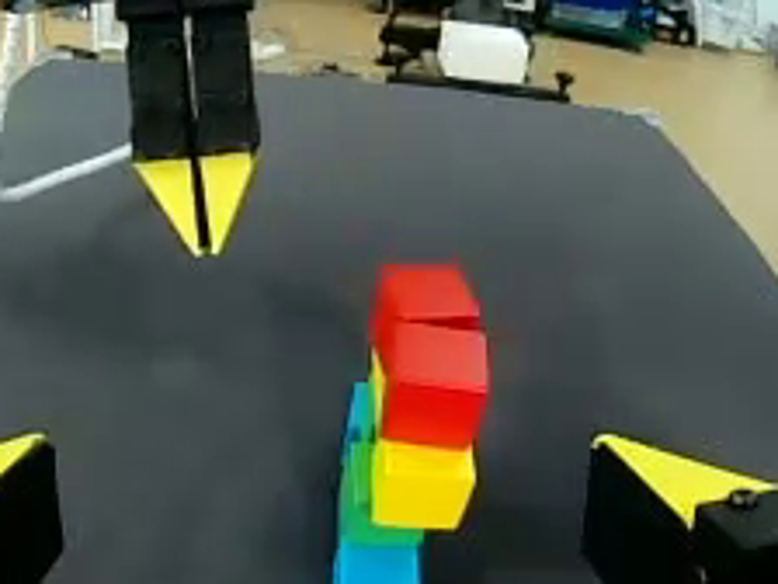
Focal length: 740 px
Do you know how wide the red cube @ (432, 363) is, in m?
0.032 m
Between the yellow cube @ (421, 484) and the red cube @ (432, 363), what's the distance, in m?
0.042 m
